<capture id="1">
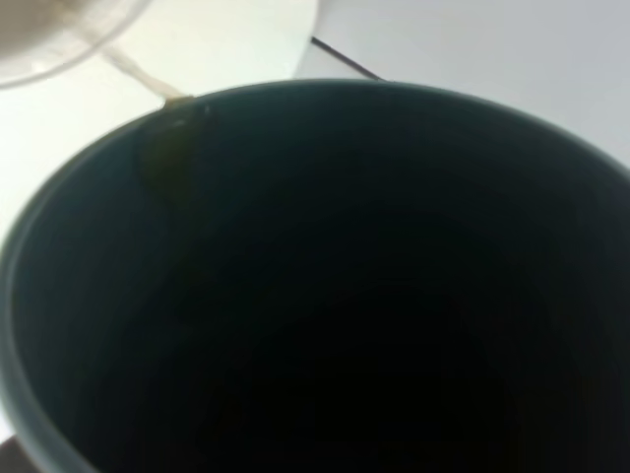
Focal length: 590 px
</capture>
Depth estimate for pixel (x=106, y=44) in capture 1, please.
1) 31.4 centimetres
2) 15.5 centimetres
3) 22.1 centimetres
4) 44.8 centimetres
3
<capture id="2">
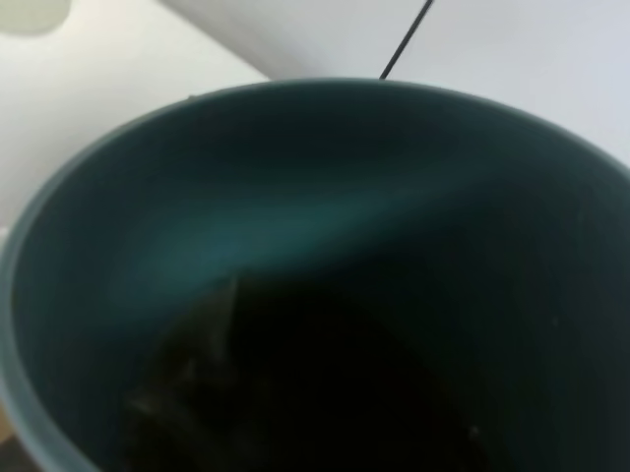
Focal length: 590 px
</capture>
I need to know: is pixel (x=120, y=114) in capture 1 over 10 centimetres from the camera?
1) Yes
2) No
1
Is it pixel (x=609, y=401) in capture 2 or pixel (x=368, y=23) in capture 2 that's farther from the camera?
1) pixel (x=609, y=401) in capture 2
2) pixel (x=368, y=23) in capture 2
2
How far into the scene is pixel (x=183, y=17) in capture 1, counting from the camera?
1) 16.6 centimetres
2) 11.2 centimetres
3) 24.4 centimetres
3
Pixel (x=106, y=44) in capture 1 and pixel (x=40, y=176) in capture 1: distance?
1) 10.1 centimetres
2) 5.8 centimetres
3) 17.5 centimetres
2
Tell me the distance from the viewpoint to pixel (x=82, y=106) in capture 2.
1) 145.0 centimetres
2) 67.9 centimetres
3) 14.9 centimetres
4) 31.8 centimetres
4
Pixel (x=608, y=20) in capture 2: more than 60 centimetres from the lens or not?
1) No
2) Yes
1
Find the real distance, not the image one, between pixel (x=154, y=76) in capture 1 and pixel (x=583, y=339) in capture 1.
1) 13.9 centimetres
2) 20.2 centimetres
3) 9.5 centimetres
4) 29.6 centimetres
2
